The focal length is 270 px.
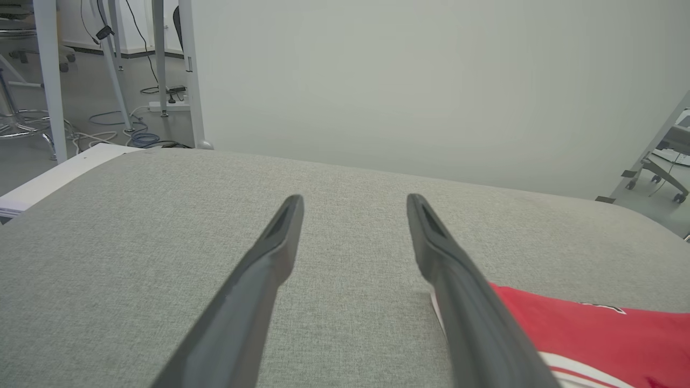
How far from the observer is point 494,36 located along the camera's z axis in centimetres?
55.0

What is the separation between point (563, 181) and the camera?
2.368 ft

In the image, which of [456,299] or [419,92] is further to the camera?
[419,92]

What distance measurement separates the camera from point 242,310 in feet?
0.203

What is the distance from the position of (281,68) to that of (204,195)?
1.313ft

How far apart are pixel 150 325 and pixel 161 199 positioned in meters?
0.171

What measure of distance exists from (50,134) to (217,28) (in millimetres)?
785

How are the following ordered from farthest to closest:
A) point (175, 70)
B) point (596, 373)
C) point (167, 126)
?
point (175, 70)
point (167, 126)
point (596, 373)

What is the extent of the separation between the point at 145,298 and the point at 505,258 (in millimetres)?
374

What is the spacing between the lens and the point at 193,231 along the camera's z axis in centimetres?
27.9

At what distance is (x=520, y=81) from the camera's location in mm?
593

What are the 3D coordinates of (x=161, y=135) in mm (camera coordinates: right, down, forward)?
(-887, -239, 1259)

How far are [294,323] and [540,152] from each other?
2.477 ft

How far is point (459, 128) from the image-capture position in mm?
659

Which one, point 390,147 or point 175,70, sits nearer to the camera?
point 390,147

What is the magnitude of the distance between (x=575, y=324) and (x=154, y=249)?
41.6 centimetres

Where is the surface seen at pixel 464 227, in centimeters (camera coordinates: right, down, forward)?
(16.4, 5.9, 35.5)

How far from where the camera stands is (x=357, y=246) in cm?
29.4

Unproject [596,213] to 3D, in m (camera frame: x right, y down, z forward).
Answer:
(0.488, 0.056, 0.490)

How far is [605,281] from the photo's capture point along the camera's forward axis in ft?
1.014

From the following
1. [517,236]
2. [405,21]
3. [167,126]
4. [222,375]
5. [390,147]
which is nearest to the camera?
[222,375]

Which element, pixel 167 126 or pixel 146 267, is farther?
pixel 167 126

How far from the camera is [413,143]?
2.254ft
